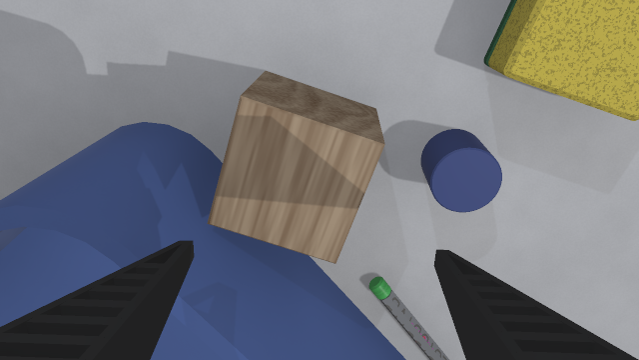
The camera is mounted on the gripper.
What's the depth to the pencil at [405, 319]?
It's roughly 233 mm from the lens.
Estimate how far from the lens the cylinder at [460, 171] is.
179 mm.
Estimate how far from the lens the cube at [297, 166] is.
Roughly 156 mm from the viewpoint.
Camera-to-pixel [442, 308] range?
It's 239 mm away.
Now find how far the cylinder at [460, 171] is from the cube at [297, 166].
My estimate is 69 mm.
